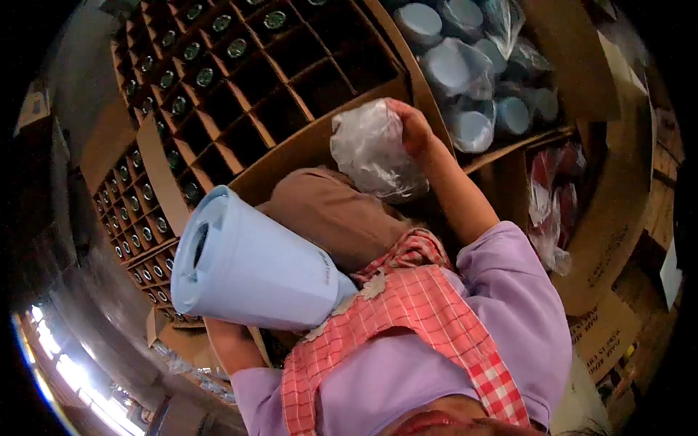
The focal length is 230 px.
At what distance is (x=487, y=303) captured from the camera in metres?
0.18

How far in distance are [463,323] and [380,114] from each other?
0.30 m

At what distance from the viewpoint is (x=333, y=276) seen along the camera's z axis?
283 millimetres

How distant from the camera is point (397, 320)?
19.9 centimetres

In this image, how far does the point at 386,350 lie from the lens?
0.650 feet

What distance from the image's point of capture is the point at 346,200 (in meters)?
0.31

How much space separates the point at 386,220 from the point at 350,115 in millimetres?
175

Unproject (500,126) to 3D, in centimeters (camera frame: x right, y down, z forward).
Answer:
(36.6, -22.1, 40.6)

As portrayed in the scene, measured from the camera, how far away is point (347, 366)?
7.77 inches

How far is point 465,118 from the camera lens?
15.69 inches

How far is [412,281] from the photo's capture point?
0.831ft

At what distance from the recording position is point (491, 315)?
167 mm

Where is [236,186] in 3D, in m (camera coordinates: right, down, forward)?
(-0.267, -0.081, 0.505)

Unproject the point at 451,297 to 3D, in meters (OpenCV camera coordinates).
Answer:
(0.110, 0.080, 0.206)

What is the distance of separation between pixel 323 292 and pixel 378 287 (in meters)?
0.07
